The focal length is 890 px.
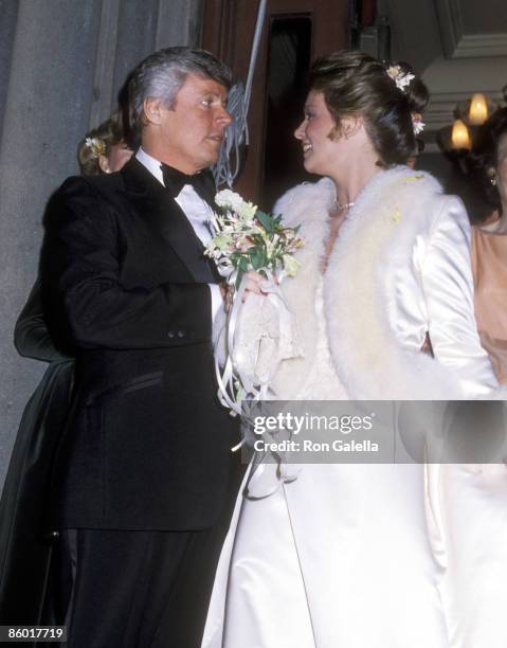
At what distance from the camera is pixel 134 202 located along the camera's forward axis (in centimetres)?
227

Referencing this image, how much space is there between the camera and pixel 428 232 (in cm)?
213

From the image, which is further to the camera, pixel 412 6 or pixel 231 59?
pixel 412 6

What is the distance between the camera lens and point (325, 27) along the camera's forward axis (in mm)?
3545

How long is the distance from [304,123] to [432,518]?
1133 mm

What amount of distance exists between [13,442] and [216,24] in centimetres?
185

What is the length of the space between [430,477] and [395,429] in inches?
7.1

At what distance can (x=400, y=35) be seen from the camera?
273 inches

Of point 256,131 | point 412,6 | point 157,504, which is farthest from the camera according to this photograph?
point 412,6

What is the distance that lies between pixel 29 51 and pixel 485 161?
63.7 inches

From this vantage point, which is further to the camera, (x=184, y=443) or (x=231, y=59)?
(x=231, y=59)

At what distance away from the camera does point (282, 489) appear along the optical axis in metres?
2.15

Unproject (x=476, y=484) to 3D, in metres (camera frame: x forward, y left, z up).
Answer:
(2.09, -0.53, -0.38)

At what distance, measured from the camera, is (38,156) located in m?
3.04

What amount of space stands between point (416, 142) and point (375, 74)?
0.73 feet

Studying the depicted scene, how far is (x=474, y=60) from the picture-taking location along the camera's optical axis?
24.3 ft

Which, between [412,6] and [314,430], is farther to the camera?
[412,6]

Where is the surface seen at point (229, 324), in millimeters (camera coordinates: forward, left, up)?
(2055, 56, -1)

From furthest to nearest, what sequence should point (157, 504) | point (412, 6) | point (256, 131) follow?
point (412, 6)
point (256, 131)
point (157, 504)

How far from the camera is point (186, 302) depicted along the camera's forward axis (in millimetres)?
2104

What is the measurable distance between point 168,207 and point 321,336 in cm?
52

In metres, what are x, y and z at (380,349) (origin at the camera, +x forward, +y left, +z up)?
(2.06, -0.30, -0.06)

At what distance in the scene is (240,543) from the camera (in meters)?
2.15
